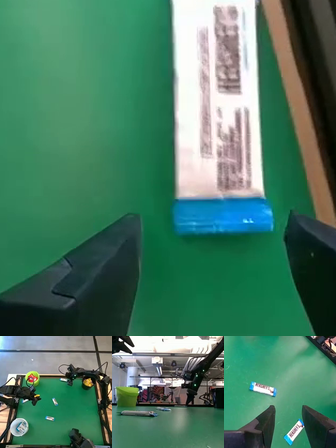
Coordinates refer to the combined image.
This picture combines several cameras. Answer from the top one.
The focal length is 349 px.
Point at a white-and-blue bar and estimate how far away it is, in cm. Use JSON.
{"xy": [218, 109], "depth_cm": 12.2}
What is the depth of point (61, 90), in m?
0.127
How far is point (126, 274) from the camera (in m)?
0.087
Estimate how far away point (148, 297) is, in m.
0.123
